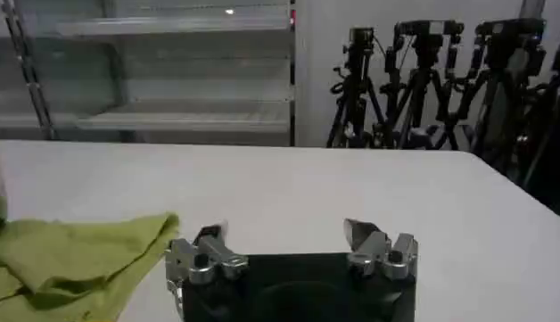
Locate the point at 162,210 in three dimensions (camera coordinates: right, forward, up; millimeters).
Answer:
(-173, 436, -74)

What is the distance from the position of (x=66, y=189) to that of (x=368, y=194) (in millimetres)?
510

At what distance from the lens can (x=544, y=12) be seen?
4.524 ft

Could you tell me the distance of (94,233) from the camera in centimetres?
38.1

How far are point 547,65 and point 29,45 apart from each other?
2.228 m

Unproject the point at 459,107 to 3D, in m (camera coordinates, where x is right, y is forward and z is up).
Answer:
(0.799, 1.301, 0.237)

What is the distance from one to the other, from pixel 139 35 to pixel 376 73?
1179mm

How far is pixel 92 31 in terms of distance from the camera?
111.0 centimetres

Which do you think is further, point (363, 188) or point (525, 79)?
point (525, 79)

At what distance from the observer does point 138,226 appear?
1.292ft

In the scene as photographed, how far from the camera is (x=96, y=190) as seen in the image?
1.634 ft

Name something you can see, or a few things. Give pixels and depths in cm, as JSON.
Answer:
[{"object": "shirt", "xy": [78, 259], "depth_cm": 33.5}]

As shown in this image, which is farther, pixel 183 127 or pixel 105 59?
pixel 105 59

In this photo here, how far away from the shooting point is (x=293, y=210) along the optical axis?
0.432m

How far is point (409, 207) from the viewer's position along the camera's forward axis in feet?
1.418

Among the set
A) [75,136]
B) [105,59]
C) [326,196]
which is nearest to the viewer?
[326,196]

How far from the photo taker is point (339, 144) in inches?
46.60

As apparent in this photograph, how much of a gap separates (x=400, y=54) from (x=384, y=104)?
229 mm
